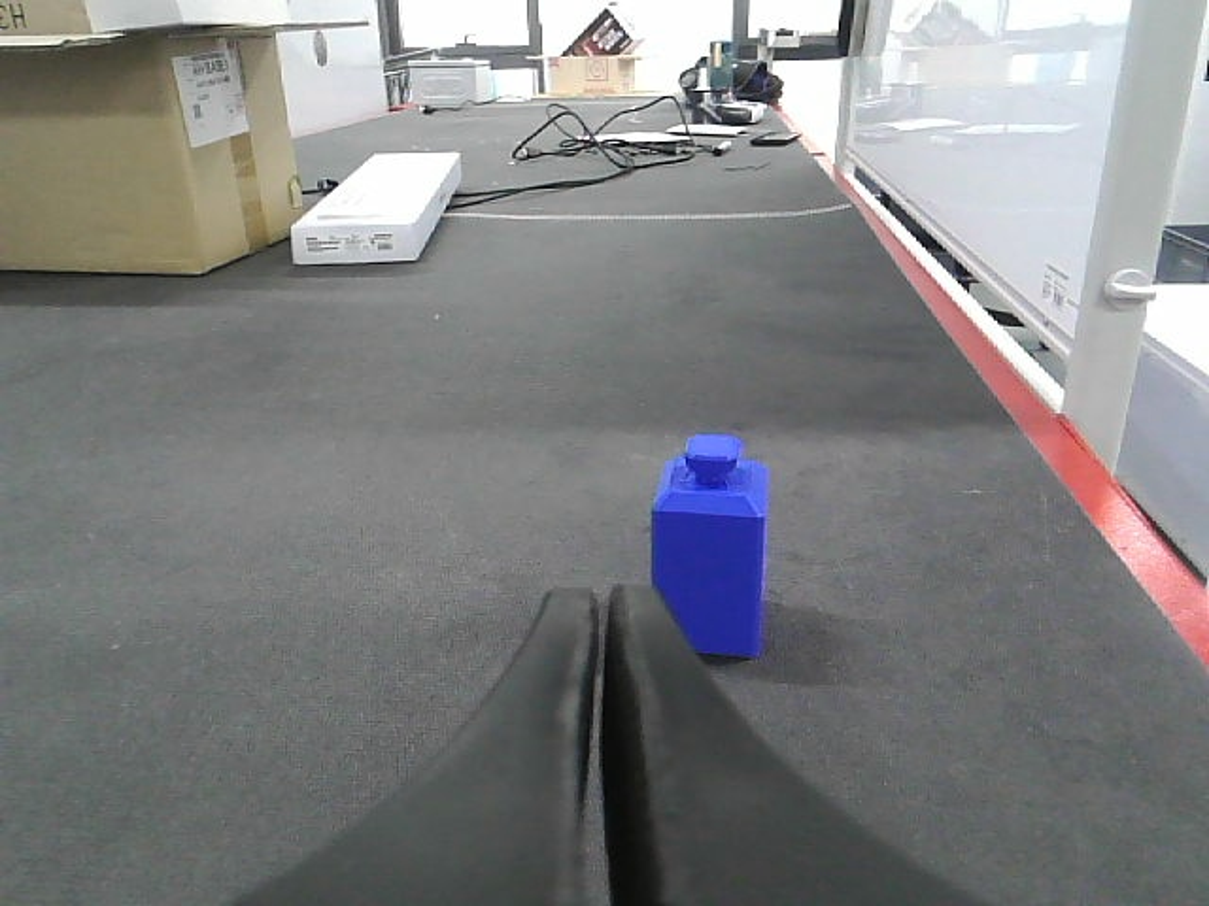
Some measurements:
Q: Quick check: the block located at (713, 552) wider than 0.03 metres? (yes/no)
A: Yes
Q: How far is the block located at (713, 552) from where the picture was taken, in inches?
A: 15.0 inches
